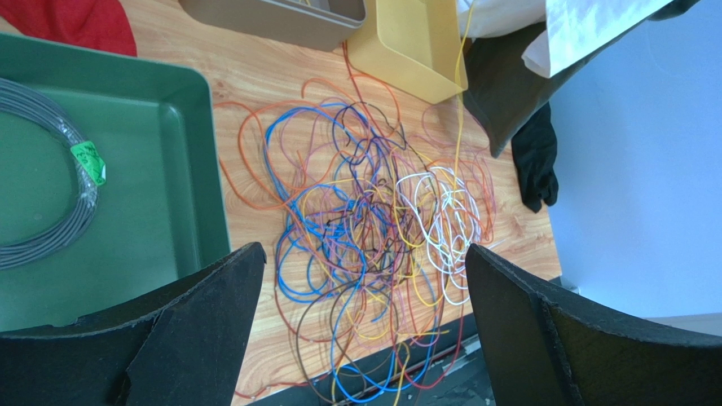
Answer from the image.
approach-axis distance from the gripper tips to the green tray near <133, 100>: 16.1 cm.
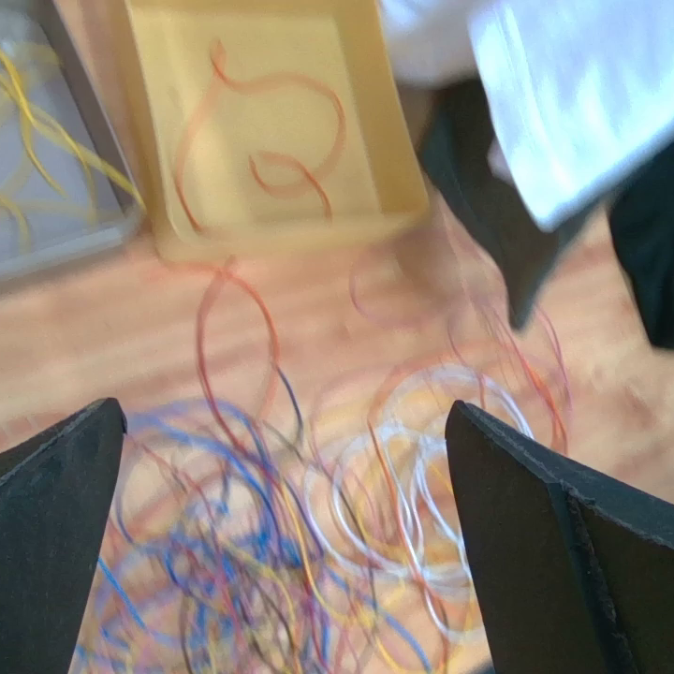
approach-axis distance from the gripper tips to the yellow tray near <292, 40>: 40.4 cm.
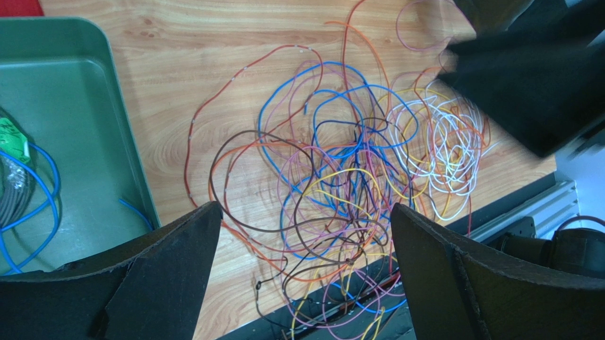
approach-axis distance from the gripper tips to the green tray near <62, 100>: 10.0 cm.
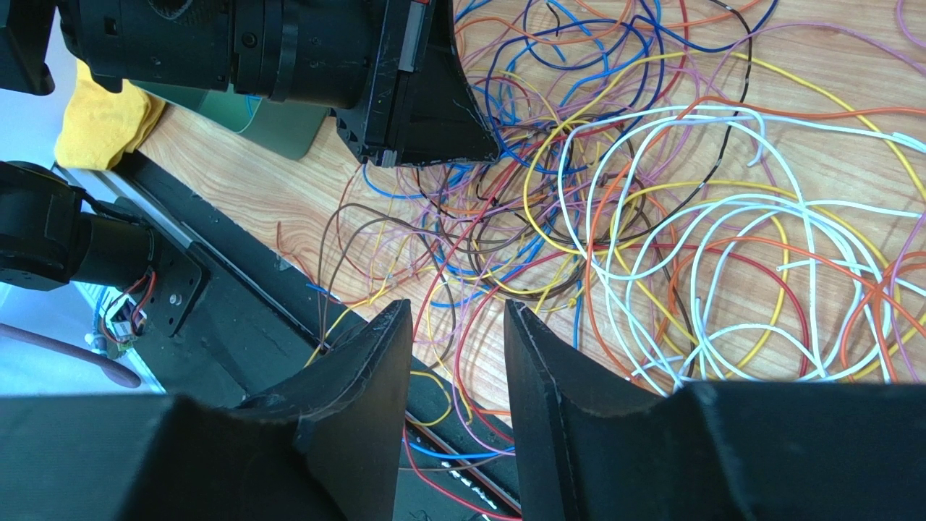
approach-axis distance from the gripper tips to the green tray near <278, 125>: 22.5 cm.
